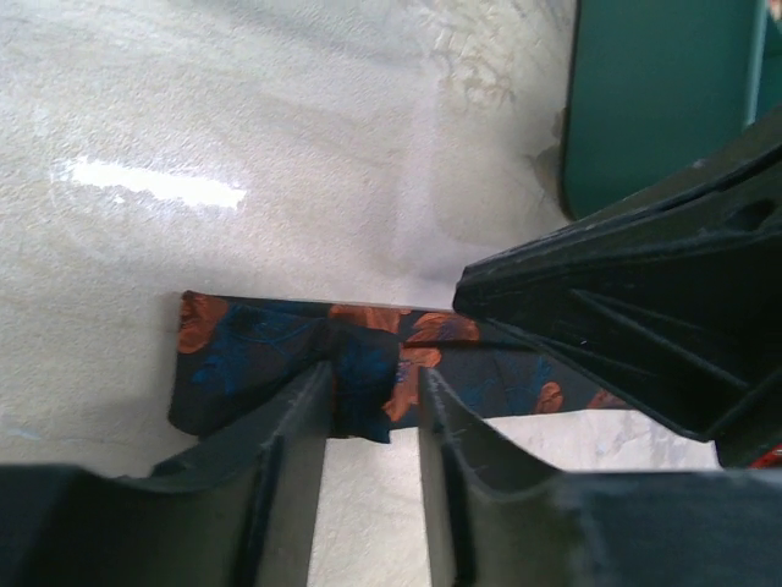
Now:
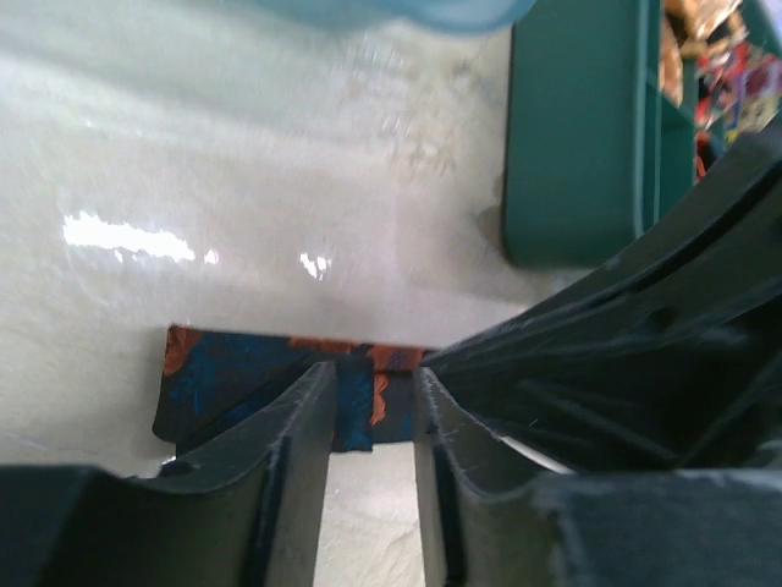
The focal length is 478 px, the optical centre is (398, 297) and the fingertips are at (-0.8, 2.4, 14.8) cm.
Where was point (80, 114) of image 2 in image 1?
[58, 8]
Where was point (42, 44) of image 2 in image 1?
out of view
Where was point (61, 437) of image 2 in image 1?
[56, 423]
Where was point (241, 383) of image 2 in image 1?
[275, 361]
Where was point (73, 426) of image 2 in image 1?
[71, 409]
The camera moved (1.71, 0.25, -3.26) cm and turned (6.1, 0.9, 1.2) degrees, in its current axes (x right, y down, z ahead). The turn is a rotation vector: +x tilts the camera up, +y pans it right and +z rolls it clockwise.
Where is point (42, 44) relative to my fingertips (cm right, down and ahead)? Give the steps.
Same point in image 1: out of view, so can't triangulate
Depth by eye ≈ 14.2 cm
Right of the camera ≈ -10.7 cm
Down from the camera ≈ -7.6 cm
Offset = (right, down, depth) - fingertips = (-10.7, -7.6, 14.2) - (-0.8, 2.4, 14.8) = (-9.9, -10.0, -0.6) cm
Would the fingertips close on that exact spot? no
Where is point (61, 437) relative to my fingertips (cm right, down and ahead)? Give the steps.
Same point in image 1: (56, 423)
Lens distortion: small
Corrected for the turn = (56, 423) rotated by (-6.1, -0.9, -1.2) degrees = (35, 489)
Shift in y = 489 - 437 = 52 px
Pixels from centre = 489 - 297 = 192 px
Depth = (focal length * move down - pixels from centre * move ahead) / shift = (478 * 0.25 - 192 * (-3.26)) / 52 = (119.5 - (-625.92)) / 52 = 745.42 / 52 = 14.3 cm
Right of the camera = (x - centre x) * depth / focal length = (61 - 398) * 14.3 / 478 = -10.1 cm
Down from the camera = (y - centre y) * depth / focal length = (437 - 297) * 14.3 / 478 = 4.2 cm
Offset = (right, down, depth) - fingertips = (-10.1, 4.2, 14.3) - (-0.8, 2.4, 14.8) = (-9.3, 1.8, -0.5) cm
Would the fingertips close on that exact spot? no
